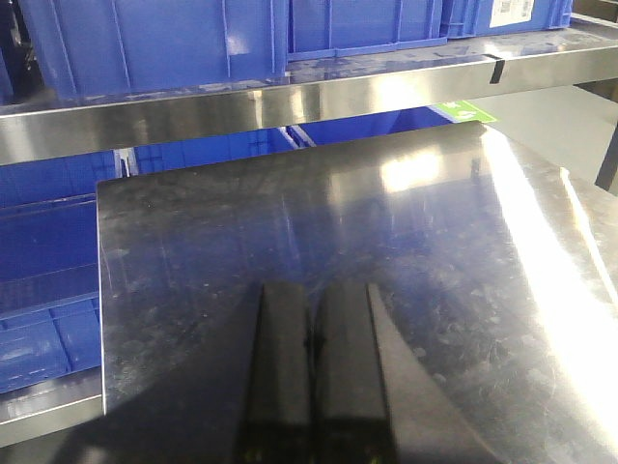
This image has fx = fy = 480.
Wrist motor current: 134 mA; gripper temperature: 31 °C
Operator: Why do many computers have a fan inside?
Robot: The fan moves air over the hot parts to keep them from overheating.
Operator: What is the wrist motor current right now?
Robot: 134 mA
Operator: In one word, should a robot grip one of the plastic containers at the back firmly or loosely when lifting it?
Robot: Firmly
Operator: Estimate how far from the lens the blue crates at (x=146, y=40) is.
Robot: Estimated at 22.6 inches.
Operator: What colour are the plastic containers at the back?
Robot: Blue
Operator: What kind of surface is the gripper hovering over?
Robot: It is over a shiny, scuffed metal surface that reflects the light.
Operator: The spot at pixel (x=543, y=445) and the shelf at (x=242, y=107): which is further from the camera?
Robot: The shelf at (x=242, y=107) is farther.
